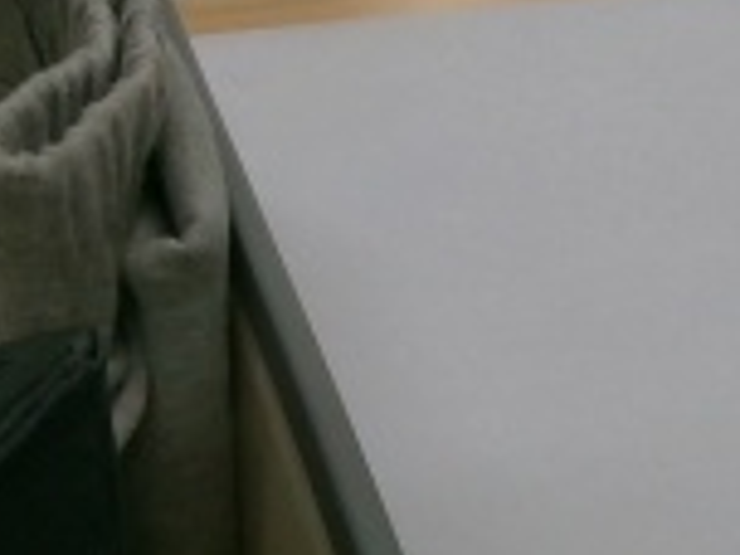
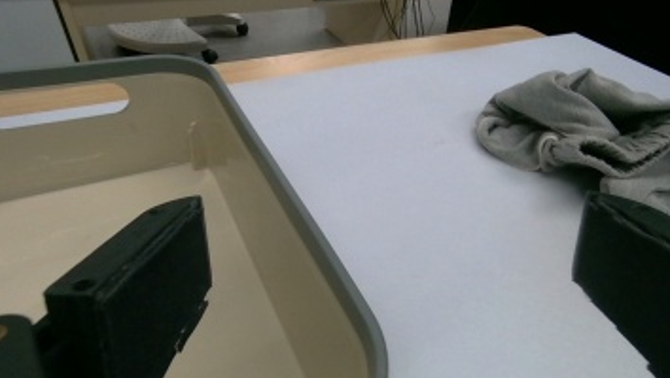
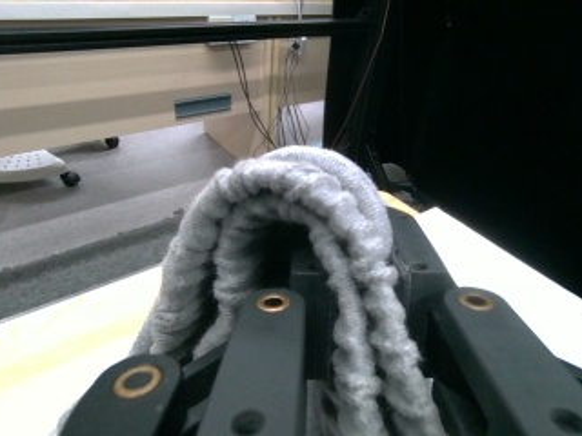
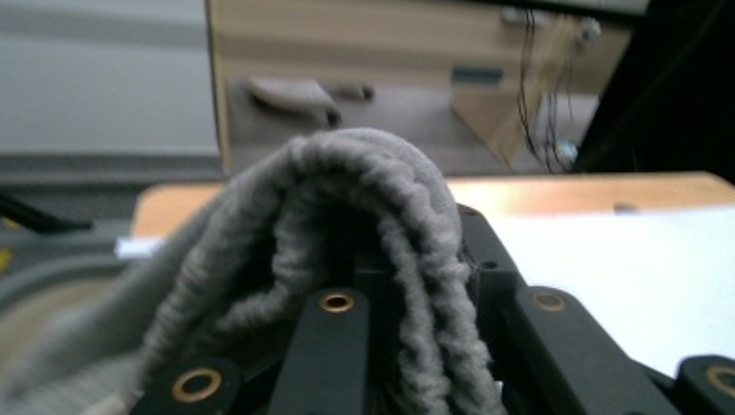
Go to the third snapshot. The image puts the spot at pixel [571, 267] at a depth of 1.08 meters.
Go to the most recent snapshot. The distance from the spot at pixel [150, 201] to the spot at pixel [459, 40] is 1.27 meters.
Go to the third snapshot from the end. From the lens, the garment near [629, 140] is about 0.33 meters away.
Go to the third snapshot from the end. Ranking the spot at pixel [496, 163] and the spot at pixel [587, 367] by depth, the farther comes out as the spot at pixel [496, 163].
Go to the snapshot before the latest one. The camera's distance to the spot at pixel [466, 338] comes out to 0.06 meters.
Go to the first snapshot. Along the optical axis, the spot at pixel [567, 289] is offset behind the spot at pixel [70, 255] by 0.16 meters.
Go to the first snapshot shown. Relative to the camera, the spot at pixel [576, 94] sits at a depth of 0.39 meters.
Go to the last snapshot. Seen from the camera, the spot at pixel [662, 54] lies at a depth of 1.24 meters.
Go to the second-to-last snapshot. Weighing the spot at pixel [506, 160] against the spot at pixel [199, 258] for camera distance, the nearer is the spot at pixel [199, 258].
